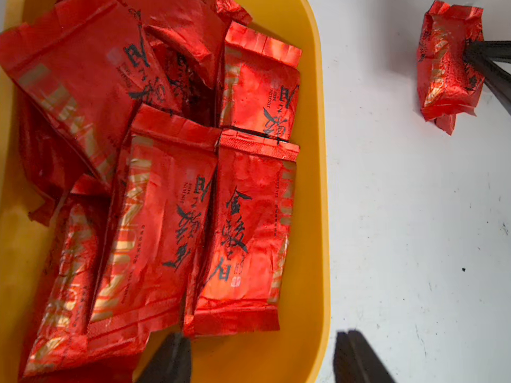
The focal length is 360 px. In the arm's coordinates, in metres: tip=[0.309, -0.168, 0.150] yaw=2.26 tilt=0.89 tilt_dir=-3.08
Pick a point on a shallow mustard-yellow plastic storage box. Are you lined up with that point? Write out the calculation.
Shallow mustard-yellow plastic storage box: pixel (256, 371)
Spot straight below the gripper: (144, 290)
Gap right in the picture ≈ 0.066 m
Gap up in the picture ≈ -0.048 m
Picture right, in the arm's axes = (cos(yaw), sin(yaw)) = (cos(2.26), sin(2.26)) = (-0.636, 0.772)
Picture up, in the arm's axes = (-sin(yaw), cos(yaw)) = (-0.772, -0.636)
Move = gap right × picture right + gap up × picture up = 0.066 × (-0.636, 0.772) + (-0.048) × (-0.772, -0.636) = (-0.005, 0.081) m
Goal = tip + move = (0.309, -0.168) + (-0.005, 0.081) = (0.304, -0.087) m
Length of the move = √((-0.005)² + 0.081²) = 0.081 m
Lined up (within 0.02 m)? 0.081 ≥ 0.02, so no
